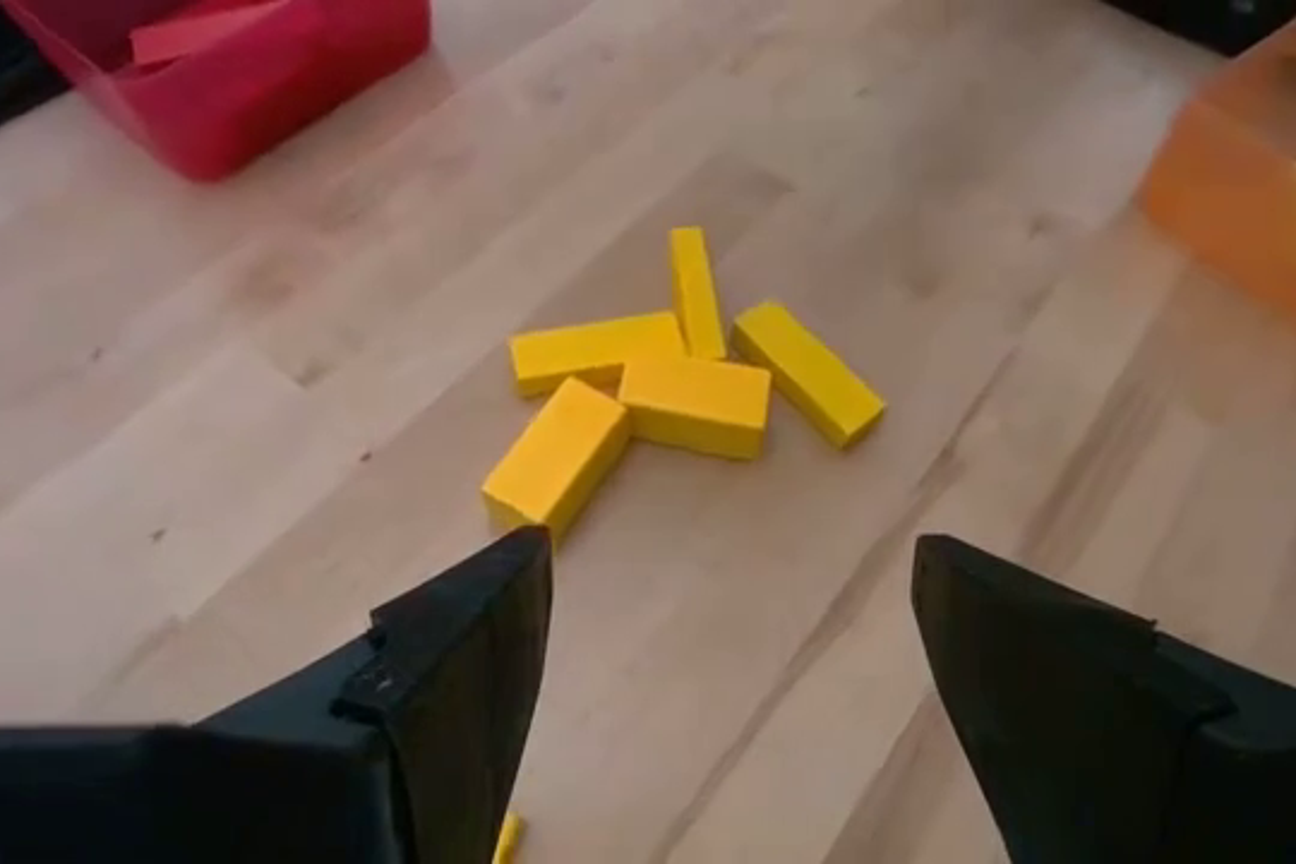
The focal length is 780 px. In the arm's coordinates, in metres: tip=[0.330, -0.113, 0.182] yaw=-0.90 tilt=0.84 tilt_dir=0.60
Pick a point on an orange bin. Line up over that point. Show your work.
Orange bin: at (1280, 190)
Where the gripper would land: (645, 746)
Gap right in the picture: about 0.289 m
Gap up in the picture: about 0.238 m
Picture right, in the arm's axes = (cos(yaw), sin(yaw)) = (cos(-0.90), sin(-0.90)) = (0.622, -0.783)
Picture up, in the arm's axes = (-sin(yaw), cos(yaw)) = (0.783, 0.622)
Move = gap right * picture right + gap up * picture up = 0.289 * (0.622, -0.783) + 0.238 * (0.783, 0.622) = (0.366, -0.078) m
Target = tip + move = (0.330, -0.113) + (0.366, -0.078) = (0.696, -0.191) m
Length of the move = sqrt(0.366^2 + (-0.078)^2) = 0.374 m
Already lined up (within 0.02 m)? 0.374 >= 0.02, so no
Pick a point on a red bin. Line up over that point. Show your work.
Red bin: at (207, 109)
Where the gripper would land: (645, 746)
Gap right in the picture: about -0.217 m
Gap up in the picture: about 0.280 m
Picture right, in the arm's axes = (cos(yaw), sin(yaw)) = (cos(-0.90), sin(-0.90)) = (0.622, -0.783)
Picture up, in the arm's axes = (-sin(yaw), cos(yaw)) = (0.783, 0.622)
Move = gap right * picture right + gap up * picture up = -0.217 * (0.622, -0.783) + 0.280 * (0.783, 0.622) = (0.084, 0.344) m
Target = tip + move = (0.330, -0.113) + (0.084, 0.344) = (0.414, 0.231) m
Length of the move = sqrt(0.084^2 + 0.344^2) = 0.354 m
Already lined up (within 0.02 m)? 0.354 >= 0.02, so no
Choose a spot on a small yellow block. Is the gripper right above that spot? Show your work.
Small yellow block: at (586, 349)
Where the gripper would land: (645, 746)
Gap right in the picture: about -0.029 m
Gap up in the picture: about 0.161 m
Picture right, in the arm's axes = (cos(yaw), sin(yaw)) = (cos(-0.90), sin(-0.90)) = (0.622, -0.783)
Picture up, in the arm's axes = (-sin(yaw), cos(yaw)) = (0.783, 0.622)
Move = gap right * picture right + gap up * picture up = -0.029 * (0.622, -0.783) + 0.161 * (0.783, 0.622) = (0.108, 0.123) m
Target = tip + move = (0.330, -0.113) + (0.108, 0.123) = (0.438, 0.010) m
Length of the move = sqrt(0.108^2 + 0.123^2) = 0.164 m
Lined up (within 0.02 m)? 0.164 >= 0.02, so no
